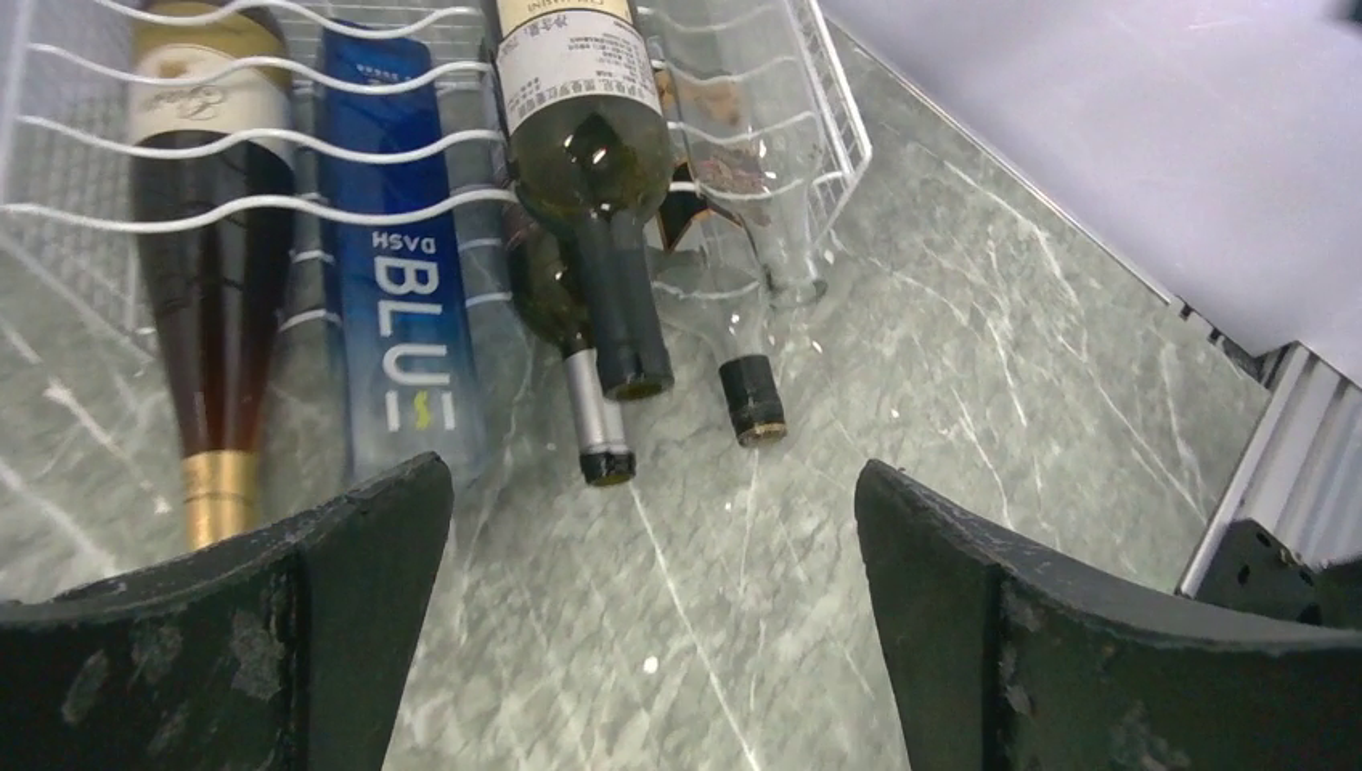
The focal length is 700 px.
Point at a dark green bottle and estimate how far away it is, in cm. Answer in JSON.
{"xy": [588, 156], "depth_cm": 28.7}
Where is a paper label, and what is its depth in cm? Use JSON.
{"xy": [574, 55], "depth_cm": 28.3}
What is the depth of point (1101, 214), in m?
0.595
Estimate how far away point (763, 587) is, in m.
0.391
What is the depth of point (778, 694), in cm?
37.0
